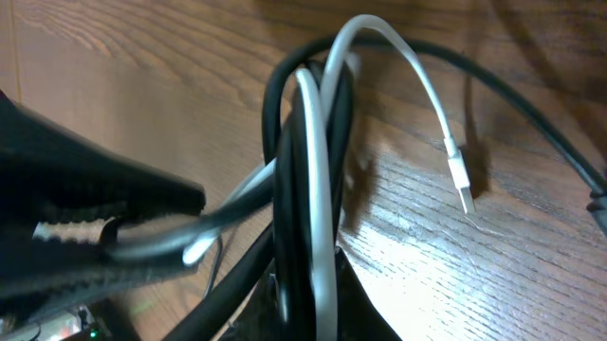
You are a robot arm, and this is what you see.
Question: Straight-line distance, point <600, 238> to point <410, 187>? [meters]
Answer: 0.075

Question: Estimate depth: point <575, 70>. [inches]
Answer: 4.5

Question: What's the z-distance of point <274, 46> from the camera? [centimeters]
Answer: 20.7

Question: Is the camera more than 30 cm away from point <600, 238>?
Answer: No

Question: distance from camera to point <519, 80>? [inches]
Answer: 5.0

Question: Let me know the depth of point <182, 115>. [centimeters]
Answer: 28.8

